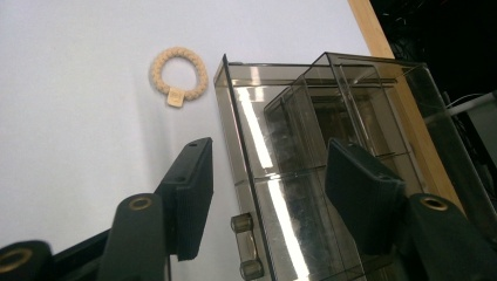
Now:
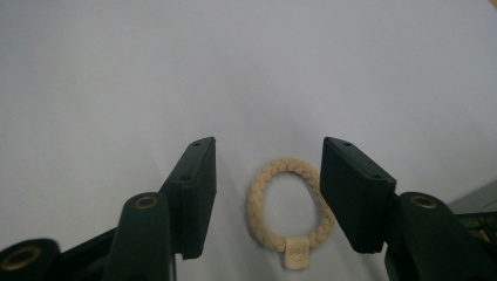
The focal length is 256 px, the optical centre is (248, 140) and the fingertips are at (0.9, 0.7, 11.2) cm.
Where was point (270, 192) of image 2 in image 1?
[166, 68]
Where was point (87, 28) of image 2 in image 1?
out of view
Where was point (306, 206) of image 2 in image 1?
[190, 78]
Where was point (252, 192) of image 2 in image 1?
[153, 62]
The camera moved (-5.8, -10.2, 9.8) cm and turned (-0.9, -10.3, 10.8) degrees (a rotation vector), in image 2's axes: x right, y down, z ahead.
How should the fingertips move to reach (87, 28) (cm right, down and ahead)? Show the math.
Same point in image 1: out of view, so can't triangulate
Estimated depth: about 17.7 cm
Right of the camera = (x - centre x) * depth / focal length = (87 - 248) * 17.7 / 256 = -11.1 cm
Down from the camera = (y - centre y) * depth / focal length = (28 - 140) * 17.7 / 256 = -7.7 cm
Offset = (right, down, depth) - fingertips = (-11.1, -7.7, 17.7) - (0.9, 0.7, 11.2) = (-12.0, -8.4, 6.5) cm
Between the fingers? no
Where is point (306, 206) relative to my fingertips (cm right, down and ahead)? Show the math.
Same point in image 1: (190, 78)
Lens distortion: small
Corrected for the turn = (190, 78) rotated by (0.9, 10.3, -10.8) degrees = (226, 83)
Parallax in y = 83 - 206 = -123 px
Pixels from centre = 83 - 140 = -57 px
Depth = (focal length * move down - pixels from centre * move ahead) / parallax = (256 * (-10.2) - (-57) * 9.8) / (-123) = (-2611.2 - (-558.6)) / (-123) = -2052.6 / (-123) = 16.7 cm
Right of the camera = (x - centre x) * depth / focal length = (306 - 248) * 16.7 / 256 = 3.8 cm
Down from the camera = (y - centre y) * depth / focal length = (206 - 140) * 16.7 / 256 = 4.3 cm
Offset = (right, down, depth) - fingertips = (3.8, 4.3, 16.7) - (0.9, 0.7, 11.2) = (2.9, 3.6, 5.5) cm
Between the fingers? no
